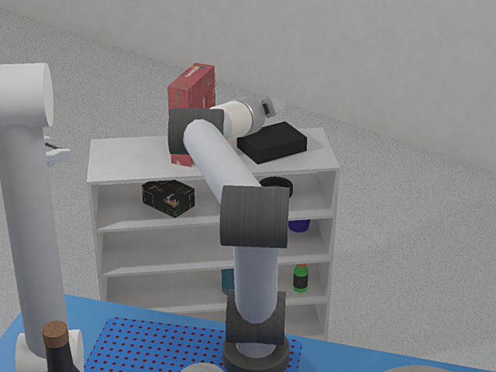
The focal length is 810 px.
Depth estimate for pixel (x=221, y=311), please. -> 2.61 m
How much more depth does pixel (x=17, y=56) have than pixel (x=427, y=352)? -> 2.21 m
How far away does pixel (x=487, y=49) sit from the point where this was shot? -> 3.49 m
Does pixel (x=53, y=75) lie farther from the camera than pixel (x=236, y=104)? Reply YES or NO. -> YES
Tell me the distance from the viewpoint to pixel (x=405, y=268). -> 3.08 m
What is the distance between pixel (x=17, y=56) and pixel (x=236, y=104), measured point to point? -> 3.68 m
